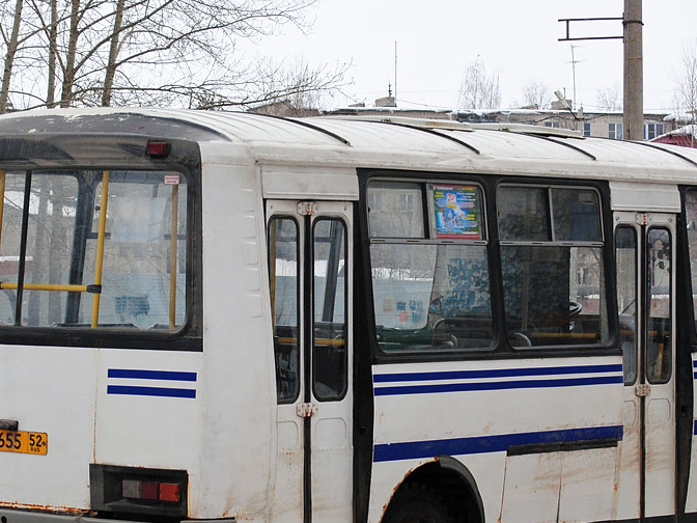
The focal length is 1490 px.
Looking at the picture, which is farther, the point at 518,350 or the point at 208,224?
the point at 518,350

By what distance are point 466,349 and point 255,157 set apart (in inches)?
75.3

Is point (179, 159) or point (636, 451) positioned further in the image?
point (636, 451)

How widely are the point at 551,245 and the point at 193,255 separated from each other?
2.92 meters

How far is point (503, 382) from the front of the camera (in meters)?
8.85

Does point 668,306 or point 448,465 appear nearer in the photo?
point 448,465

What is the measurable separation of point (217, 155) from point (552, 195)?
282cm

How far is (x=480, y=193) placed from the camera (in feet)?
29.3

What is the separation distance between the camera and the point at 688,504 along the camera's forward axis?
10.3 m

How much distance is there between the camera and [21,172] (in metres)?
7.88

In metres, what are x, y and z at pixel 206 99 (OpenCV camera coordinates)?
(-2.09, -2.40, 22.13)

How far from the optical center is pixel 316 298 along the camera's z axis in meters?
7.84

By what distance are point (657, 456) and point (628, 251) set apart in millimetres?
1392

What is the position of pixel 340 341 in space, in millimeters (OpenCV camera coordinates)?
(-41, 428, 7931)

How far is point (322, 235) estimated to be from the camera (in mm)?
7917

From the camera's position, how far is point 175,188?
292 inches

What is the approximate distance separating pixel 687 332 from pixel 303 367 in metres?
3.73

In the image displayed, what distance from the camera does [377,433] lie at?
801 centimetres

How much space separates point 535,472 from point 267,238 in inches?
101

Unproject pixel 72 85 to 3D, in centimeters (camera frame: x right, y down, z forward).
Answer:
(-414, -263, 2248)

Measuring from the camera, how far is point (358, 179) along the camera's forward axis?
8.12 metres
